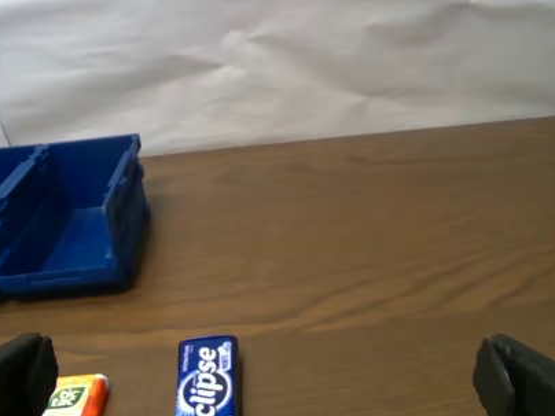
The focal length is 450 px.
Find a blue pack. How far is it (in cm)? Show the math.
Position in the image: (208, 389)
Endpoints: (177, 387), (238, 387)
Size in the image = 238 - 177 = 61 px
Physical size ≈ 3.5 cm
Distance = focal length × physical size / size in the image = 450 × 3.5 / 61 = 25.8 cm
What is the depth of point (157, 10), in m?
0.532
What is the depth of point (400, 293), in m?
0.360
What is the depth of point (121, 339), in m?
0.333
